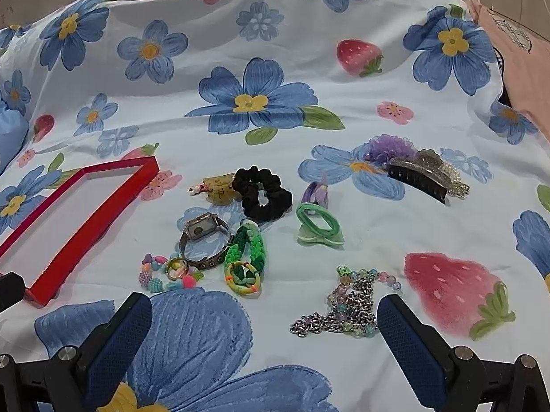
Can you tell me if the black scrunchie is too wide for a gripper that opens to 6.9 centimetres? (yes/no) No
Could you work out how the black scrunchie at (246, 181) must move to reach the watch at (208, 223), in terms of the camera's left/right, up/down and forward/back? Answer in centimetres. left: 3.9, down: 5.0, back: 3.7
